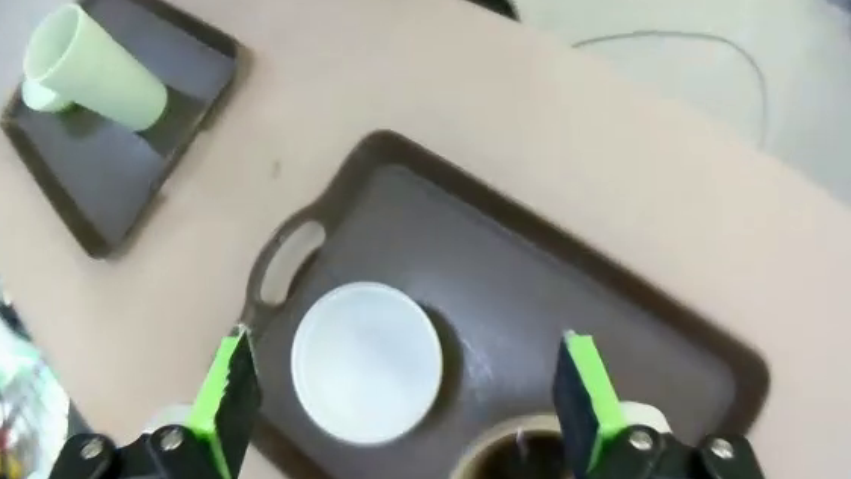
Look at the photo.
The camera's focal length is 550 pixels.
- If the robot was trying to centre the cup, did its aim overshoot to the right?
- Yes
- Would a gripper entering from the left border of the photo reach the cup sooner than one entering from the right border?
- Yes
